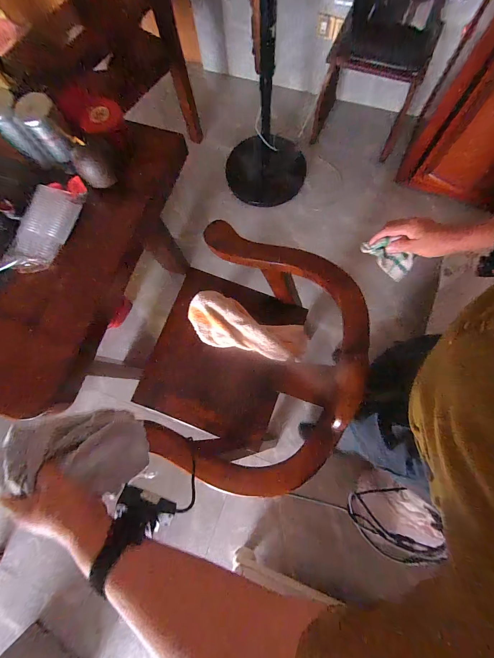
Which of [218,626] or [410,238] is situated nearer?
[218,626]

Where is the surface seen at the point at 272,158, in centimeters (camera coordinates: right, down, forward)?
(15.7, -104.4, 171.9)

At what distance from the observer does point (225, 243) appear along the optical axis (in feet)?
2.302

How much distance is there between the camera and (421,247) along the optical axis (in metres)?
0.488

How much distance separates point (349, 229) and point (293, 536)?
1545 mm

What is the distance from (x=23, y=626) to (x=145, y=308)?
4.437 ft

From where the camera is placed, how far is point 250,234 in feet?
5.246

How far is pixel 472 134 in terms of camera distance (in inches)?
45.74

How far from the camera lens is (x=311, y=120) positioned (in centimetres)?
165.8

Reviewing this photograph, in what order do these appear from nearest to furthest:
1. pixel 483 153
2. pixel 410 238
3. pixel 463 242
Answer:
pixel 463 242
pixel 410 238
pixel 483 153

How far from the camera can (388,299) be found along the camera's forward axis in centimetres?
133.3

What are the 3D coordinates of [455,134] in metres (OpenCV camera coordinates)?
(0.872, -0.817, 1.179)

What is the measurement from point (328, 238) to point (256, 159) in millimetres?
675

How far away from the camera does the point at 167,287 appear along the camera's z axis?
4.779ft

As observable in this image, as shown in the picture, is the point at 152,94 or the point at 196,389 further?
the point at 152,94

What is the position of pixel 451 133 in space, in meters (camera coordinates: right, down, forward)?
(0.851, -0.815, 1.170)

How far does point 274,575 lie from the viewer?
3.289 feet

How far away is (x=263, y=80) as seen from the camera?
47.00 inches

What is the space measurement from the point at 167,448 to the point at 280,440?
2.298 ft

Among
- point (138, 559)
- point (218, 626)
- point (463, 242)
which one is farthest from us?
point (463, 242)

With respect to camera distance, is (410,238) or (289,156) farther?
(289,156)

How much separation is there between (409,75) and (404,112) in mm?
333

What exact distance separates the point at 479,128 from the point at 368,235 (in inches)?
22.76
